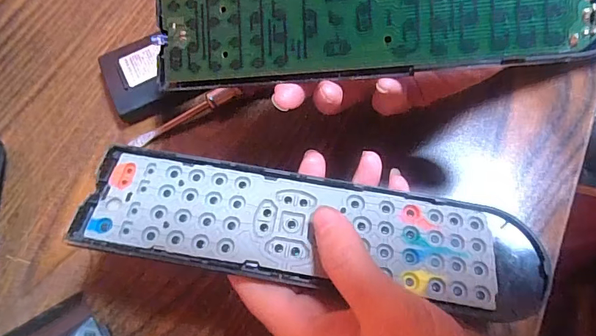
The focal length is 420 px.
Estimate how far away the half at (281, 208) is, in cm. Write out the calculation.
Opposite edges: (93, 190), (548, 276)
True span ~ 20.1 cm
Apparent span = sqrt((548 - 93)**2 + (276 - 190)**2) = 463 px
Depth = focal length * true span / apparent span = 420 * 20.1 / 463 = 18.2 cm
